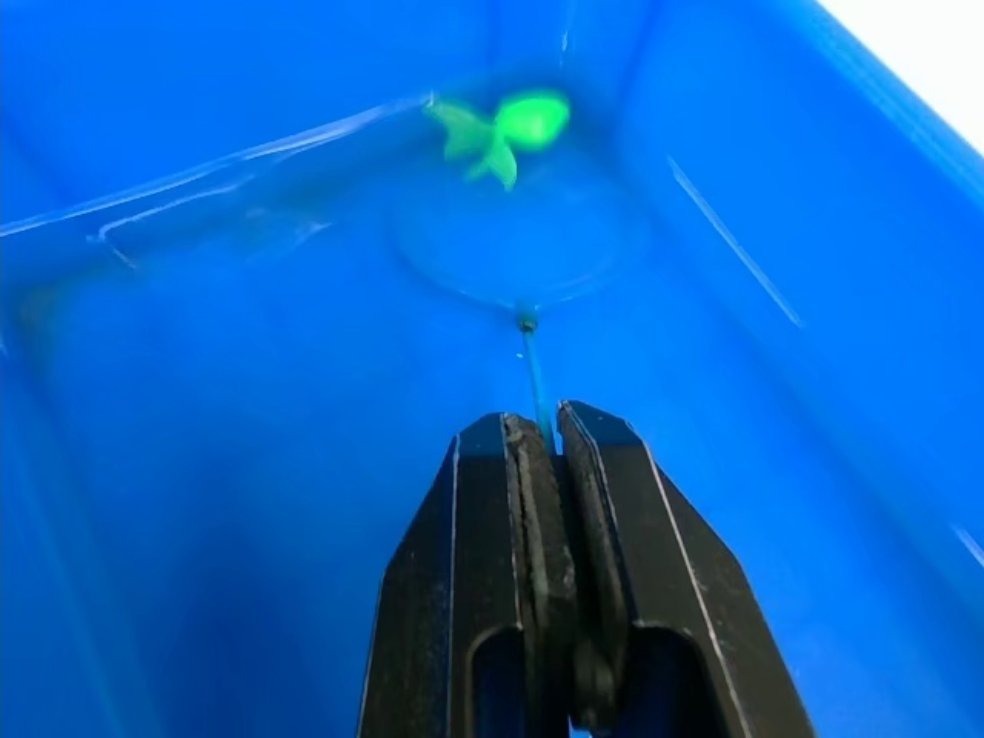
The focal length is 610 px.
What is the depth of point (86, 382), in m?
0.137
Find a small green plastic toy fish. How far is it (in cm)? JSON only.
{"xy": [531, 119], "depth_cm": 17.1}
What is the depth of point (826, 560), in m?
0.137
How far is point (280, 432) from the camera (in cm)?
14.0
